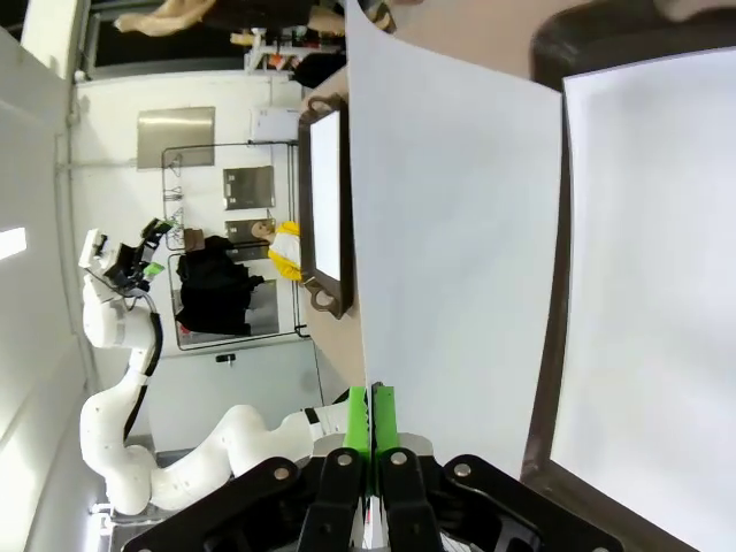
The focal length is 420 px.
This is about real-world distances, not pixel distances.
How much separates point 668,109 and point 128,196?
4.67m

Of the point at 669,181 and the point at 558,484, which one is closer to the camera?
the point at 669,181

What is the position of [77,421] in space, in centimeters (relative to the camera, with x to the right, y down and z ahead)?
(-284.5, 128.8, 316.5)

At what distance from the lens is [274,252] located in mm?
4202

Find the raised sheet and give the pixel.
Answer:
[450, 230]

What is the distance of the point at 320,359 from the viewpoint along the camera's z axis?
485.7cm

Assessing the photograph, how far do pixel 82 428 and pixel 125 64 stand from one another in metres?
4.36

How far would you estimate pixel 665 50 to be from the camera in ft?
0.55

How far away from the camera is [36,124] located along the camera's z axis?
8.384 ft

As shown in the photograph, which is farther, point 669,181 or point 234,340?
point 234,340

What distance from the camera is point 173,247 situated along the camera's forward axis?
414.2 centimetres

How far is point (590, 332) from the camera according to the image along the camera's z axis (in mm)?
260

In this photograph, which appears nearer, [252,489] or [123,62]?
[252,489]

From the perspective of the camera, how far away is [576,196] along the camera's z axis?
259 mm

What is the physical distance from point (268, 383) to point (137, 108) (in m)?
3.54

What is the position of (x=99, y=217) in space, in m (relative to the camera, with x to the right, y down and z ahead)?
(-2.926, -0.765, 3.761)

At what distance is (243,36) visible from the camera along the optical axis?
8.605 ft

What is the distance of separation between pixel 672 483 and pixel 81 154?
16.238ft
